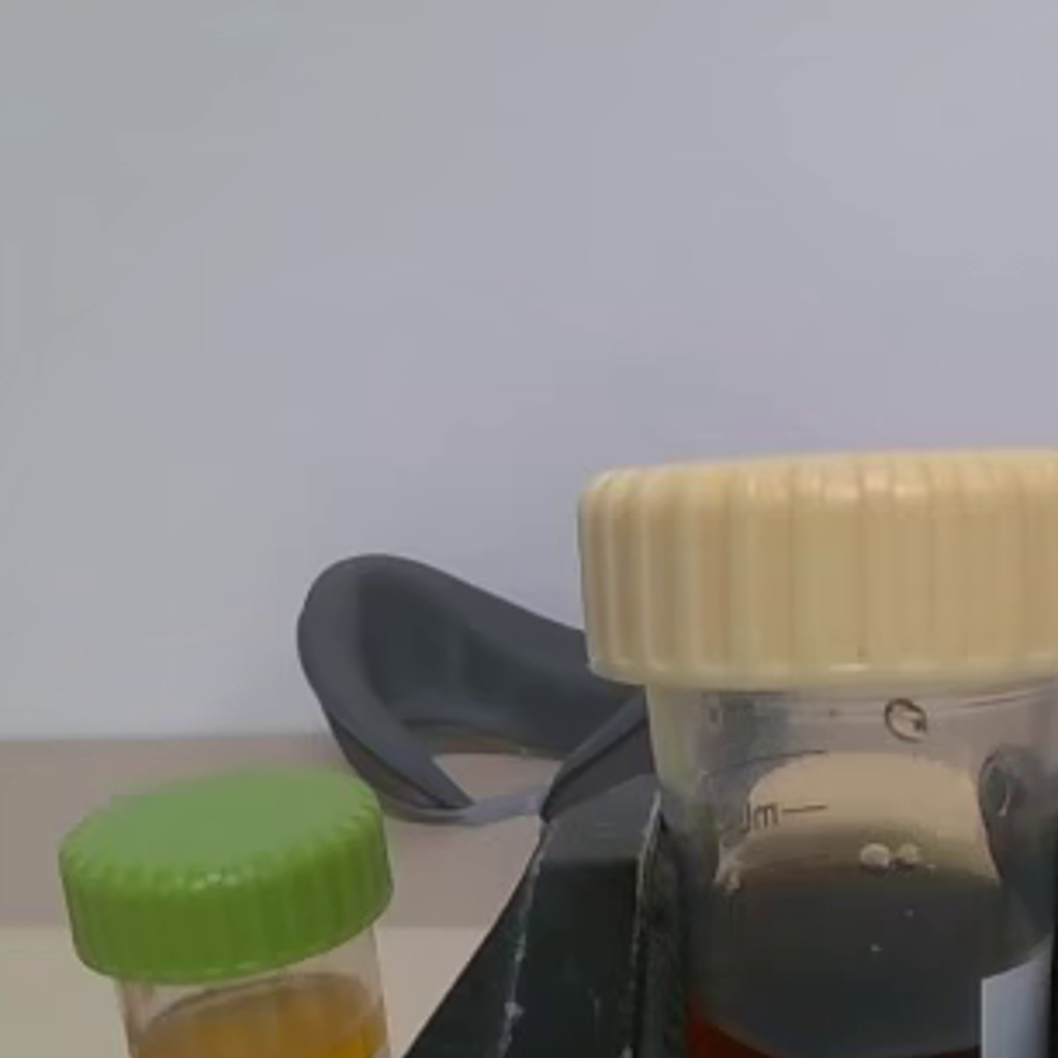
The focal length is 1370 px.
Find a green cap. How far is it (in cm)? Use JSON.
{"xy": [223, 876], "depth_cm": 14.9}
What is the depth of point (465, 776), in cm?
53.5
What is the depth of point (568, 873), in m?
0.078
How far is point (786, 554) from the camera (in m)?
0.072
